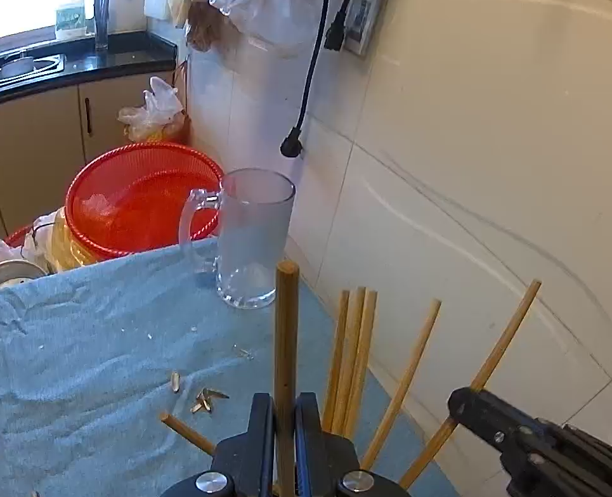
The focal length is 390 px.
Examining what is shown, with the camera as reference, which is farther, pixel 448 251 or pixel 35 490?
pixel 448 251

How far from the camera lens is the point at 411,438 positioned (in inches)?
14.27

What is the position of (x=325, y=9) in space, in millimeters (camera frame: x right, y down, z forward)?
(32, -354, 496)

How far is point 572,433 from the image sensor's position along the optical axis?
0.533 ft

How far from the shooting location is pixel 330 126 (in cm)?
58.8

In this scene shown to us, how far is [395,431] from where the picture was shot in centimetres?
36.6

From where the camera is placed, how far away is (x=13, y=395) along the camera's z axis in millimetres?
297

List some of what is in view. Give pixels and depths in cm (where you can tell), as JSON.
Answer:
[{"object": "wooden chopstick", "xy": [286, 338], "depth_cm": 9.9}, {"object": "red basket", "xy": [143, 199], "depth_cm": 84.7}, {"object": "cloth-covered table", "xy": [3, 376], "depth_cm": 31.0}, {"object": "white wall", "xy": [542, 135], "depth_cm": 31.2}, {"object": "glass mug", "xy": [253, 237]}]

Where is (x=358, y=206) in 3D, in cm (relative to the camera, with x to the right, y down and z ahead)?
(7.7, -6.2, 57.5)

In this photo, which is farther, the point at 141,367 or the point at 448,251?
the point at 448,251

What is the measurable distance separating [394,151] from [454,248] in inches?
5.78

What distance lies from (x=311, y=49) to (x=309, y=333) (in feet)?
1.369

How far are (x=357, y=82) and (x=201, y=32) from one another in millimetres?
542

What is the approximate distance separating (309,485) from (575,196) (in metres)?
0.350

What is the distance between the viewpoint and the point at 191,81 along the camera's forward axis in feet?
3.546

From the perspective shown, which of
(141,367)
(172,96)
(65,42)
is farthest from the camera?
(65,42)

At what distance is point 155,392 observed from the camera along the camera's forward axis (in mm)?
349

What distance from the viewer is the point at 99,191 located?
78.3cm
